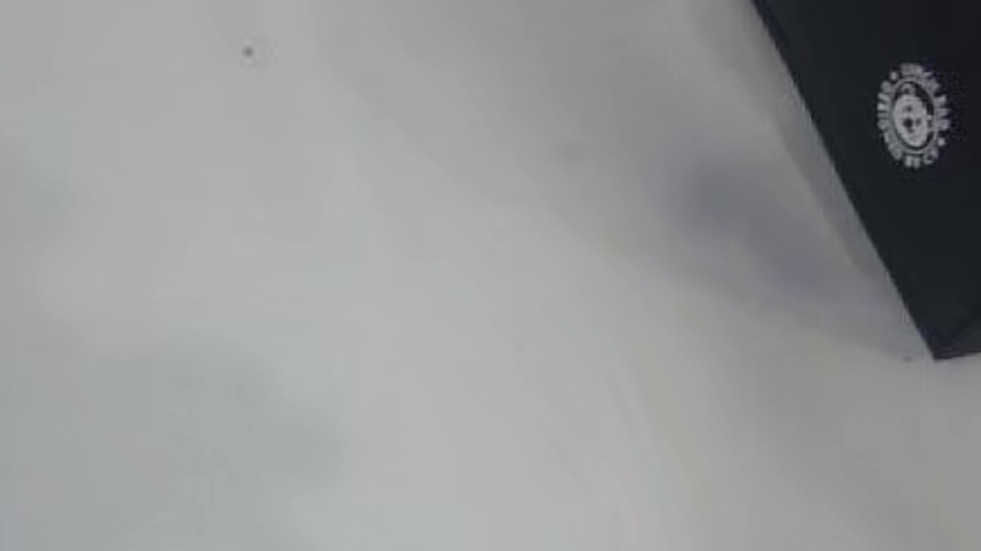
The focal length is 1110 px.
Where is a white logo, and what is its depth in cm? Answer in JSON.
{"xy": [912, 107], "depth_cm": 37.3}
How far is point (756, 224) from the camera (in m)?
0.43
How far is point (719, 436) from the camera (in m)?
0.40
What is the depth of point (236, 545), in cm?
37.6
